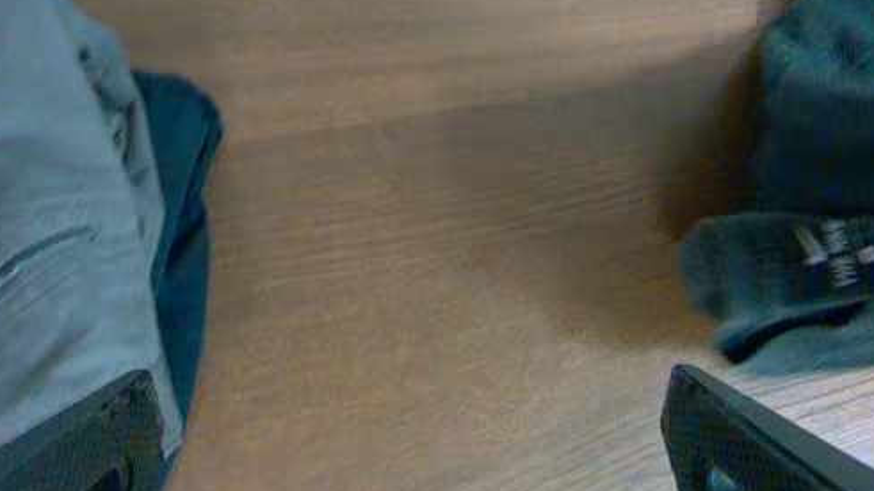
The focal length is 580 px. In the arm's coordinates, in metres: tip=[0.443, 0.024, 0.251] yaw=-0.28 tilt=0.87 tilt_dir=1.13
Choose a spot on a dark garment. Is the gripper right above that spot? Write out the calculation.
Dark garment: pixel (867, 280)
Going straight down, the gripper lands at: (327, 428)
Gap right in the picture: about 0.251 m
Gap up in the picture: about 0.067 m
Picture right, in the arm's axes = (cos(yaw), sin(yaw)) = (cos(-0.28), sin(-0.28)) = (0.961, -0.276)
Picture up, in the arm's axes = (-sin(yaw), cos(yaw)) = (0.276, 0.961)
Move = gap right * picture right + gap up * picture up = 0.251 * (0.961, -0.276) + 0.067 * (0.276, 0.961) = (0.260, -0.005) m
Target = tip + move = (0.443, 0.024) + (0.260, -0.005) = (0.703, 0.019) m
Length of the move = sqrt(0.260^2 + (-0.005)^2) = 0.260 m
Lined up (within 0.02 m)? 0.260 >= 0.02, so no
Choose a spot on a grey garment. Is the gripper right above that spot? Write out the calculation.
Grey garment: pixel (0, 219)
Going straight down, the gripper lands at: (327, 428)
Gap right in the picture: about -0.149 m
Gap up in the picture: about 0.079 m
Picture right, in the arm's axes = (cos(yaw), sin(yaw)) = (cos(-0.28), sin(-0.28)) = (0.961, -0.276)
Picture up, in the arm's axes = (-sin(yaw), cos(yaw)) = (0.276, 0.961)
Move = gap right * picture right + gap up * picture up = -0.149 * (0.961, -0.276) + 0.079 * (0.276, 0.961) = (-0.121, 0.117) m
Target = tip + move = (0.443, 0.024) + (-0.121, 0.117) = (0.322, 0.141) m
Length of the move = sqrt((-0.121)^2 + 0.117^2) = 0.168 m
Lined up (within 0.02 m)? 0.168 >= 0.02, so no
